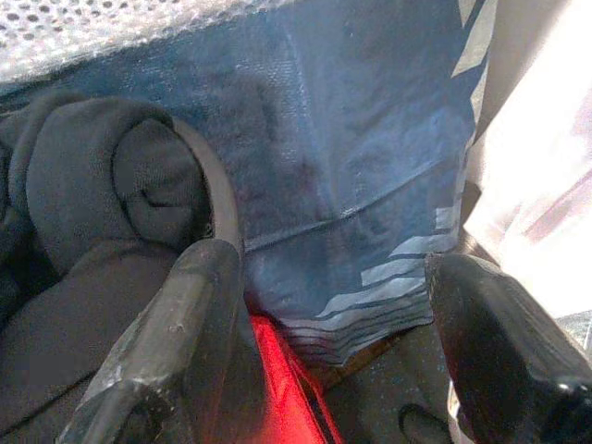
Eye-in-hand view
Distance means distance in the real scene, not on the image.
As the crow flies, the spot at pixel (385,387) to the spot at pixel (364,172) is 19.7 in.
Seen from the camera, the spot at pixel (416,35) lies at a depth of 12.9 in.
The spot at pixel (335,39) lies at roughly 10.9 in from the camera.
The z-distance from the camera to the spot at pixel (385,387) is 27.7 in.
The camera sees the spot at pixel (425,35) at a depth of 13.1 in.
The camera is separated from the spot at pixel (234,67) by 9.9 in.
Along the camera's viewing axis, the spot at pixel (403,215) is 17.5 in out.
